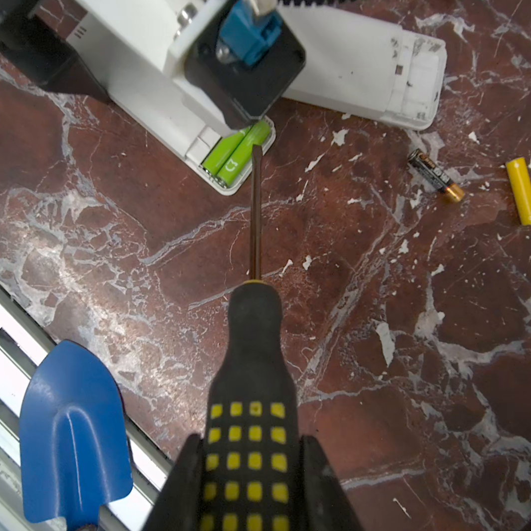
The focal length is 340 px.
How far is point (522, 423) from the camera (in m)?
0.236
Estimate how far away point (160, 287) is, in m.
0.219
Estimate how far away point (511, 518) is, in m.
0.235
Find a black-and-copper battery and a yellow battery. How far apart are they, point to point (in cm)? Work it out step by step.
Black-and-copper battery: pixel (420, 162), depth ~ 22.3 cm
Yellow battery: pixel (517, 166), depth ~ 22.8 cm
Gap across the image ~ 6.8 cm
Depth gap = 22.8 - 22.3 = 0.5 cm
Straight-line distance = sqrt(gap across the image**2 + depth gap**2) = sqrt(6.8**2 + 0.5**2) = 6.8 cm
